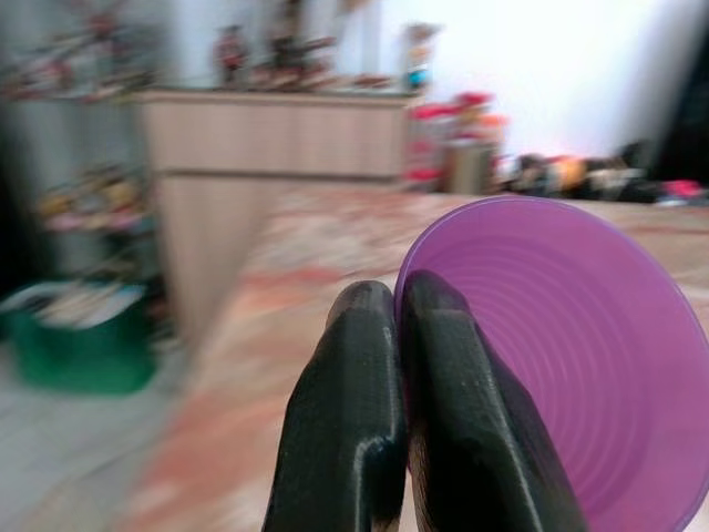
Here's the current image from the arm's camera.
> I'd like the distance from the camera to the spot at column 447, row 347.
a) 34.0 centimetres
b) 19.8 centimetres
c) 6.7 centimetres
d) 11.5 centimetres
c) 6.7 centimetres
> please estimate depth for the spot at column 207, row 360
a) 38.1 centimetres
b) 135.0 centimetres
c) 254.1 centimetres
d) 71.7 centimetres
a) 38.1 centimetres
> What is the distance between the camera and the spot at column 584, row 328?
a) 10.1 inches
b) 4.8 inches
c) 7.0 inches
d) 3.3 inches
b) 4.8 inches
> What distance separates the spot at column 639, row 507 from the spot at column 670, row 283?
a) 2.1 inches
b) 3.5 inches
a) 2.1 inches
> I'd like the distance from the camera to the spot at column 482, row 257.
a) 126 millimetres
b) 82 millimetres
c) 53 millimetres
a) 126 millimetres
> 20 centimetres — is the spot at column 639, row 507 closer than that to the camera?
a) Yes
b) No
a) Yes
